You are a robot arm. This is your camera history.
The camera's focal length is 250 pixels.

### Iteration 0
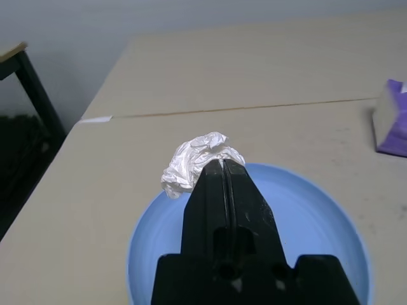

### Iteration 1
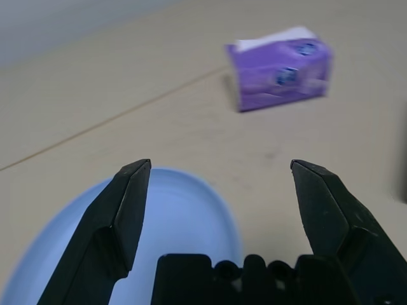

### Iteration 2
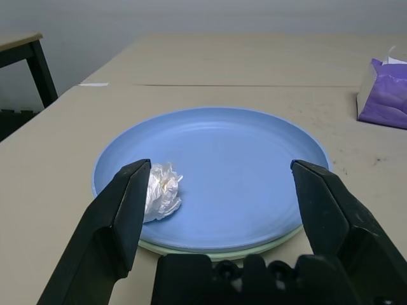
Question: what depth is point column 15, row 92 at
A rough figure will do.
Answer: Estimated at 1500 mm.

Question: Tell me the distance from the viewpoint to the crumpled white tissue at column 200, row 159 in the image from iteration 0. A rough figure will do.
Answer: Maybe 134 mm.

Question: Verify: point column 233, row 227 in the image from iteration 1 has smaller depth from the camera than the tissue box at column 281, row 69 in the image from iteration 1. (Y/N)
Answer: Y.

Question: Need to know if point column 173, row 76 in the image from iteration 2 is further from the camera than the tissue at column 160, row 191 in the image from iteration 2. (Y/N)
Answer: Y.

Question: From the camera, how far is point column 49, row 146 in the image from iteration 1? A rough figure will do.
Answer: Close to 378 mm.

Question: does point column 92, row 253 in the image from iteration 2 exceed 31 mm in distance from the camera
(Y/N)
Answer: Y.

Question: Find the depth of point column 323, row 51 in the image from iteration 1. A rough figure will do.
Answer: The depth is 297 mm.

